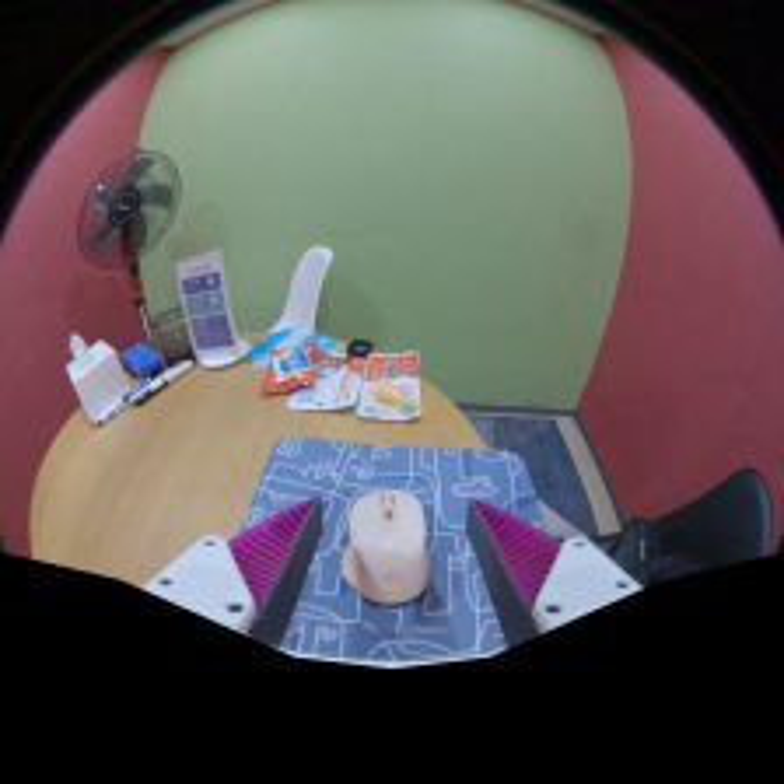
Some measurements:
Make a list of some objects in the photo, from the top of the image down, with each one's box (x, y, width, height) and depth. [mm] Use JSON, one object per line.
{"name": "white chair", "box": [270, 245, 62, 87], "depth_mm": 919}
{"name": "mesh pen holder", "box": [154, 304, 38, 64], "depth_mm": 444}
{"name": "black round object", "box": [346, 340, 28, 17], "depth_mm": 519}
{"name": "blue box", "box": [122, 343, 39, 35], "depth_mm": 429}
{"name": "snack packet", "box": [259, 343, 59, 53], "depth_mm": 438}
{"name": "snack packet", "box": [357, 350, 67, 70], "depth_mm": 443}
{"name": "snack packet", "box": [287, 354, 77, 56], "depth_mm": 452}
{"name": "marker pen", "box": [158, 360, 34, 22], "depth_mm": 448}
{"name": "blue patterned mat", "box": [242, 438, 300, 227], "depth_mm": 194}
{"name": "beige computer mouse", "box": [343, 490, 87, 116], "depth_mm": 209}

